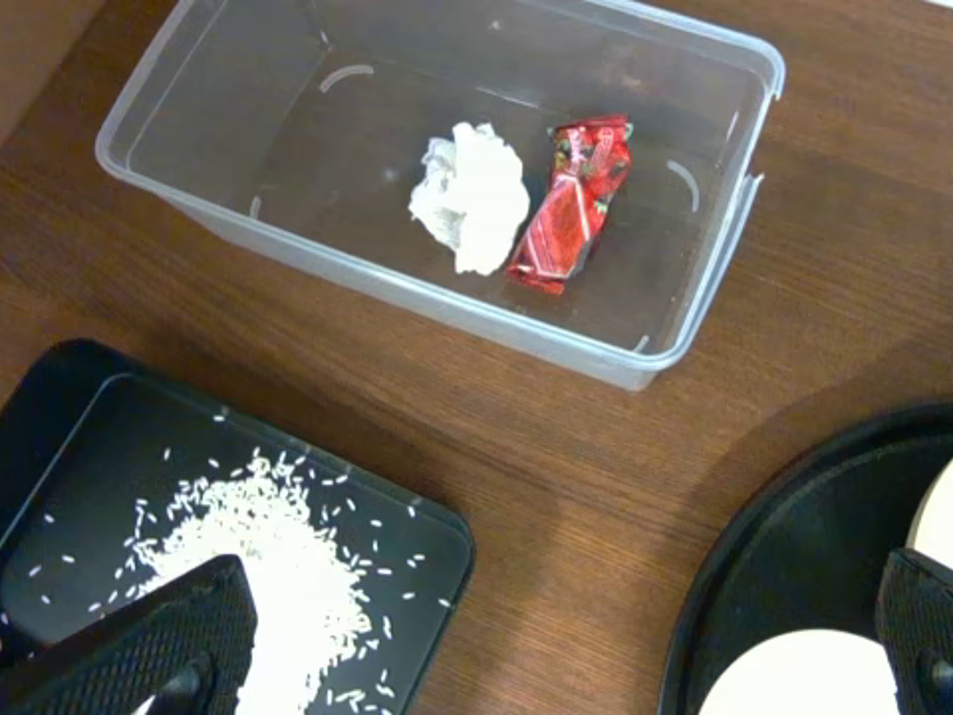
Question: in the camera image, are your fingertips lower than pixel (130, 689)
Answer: No.

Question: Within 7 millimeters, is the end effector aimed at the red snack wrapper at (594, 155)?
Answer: No

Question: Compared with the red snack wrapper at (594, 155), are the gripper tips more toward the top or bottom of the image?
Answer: The gripper tips are closer to the bottom edge than the red snack wrapper at (594, 155).

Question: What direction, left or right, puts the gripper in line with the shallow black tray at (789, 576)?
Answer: That's right.

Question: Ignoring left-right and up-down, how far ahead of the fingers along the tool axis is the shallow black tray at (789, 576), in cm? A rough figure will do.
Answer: 19 centimeters in the pointing direction.

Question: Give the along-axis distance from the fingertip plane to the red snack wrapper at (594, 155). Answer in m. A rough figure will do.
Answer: 0.34 meters forward.

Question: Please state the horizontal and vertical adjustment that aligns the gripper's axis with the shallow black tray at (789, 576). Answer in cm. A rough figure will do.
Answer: Move 12 centimeters right and 18 centimeters down.

